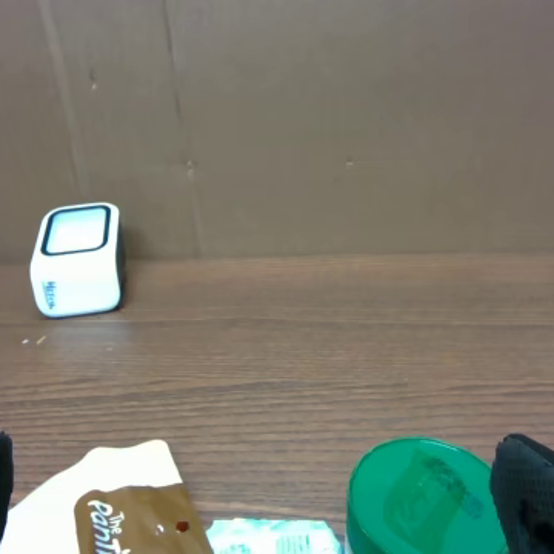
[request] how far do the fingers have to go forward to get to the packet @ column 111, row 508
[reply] 119 millimeters
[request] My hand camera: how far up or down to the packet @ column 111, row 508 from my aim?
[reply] Down by 154 millimeters
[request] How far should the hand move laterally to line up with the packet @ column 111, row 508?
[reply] Left by 78 millimeters
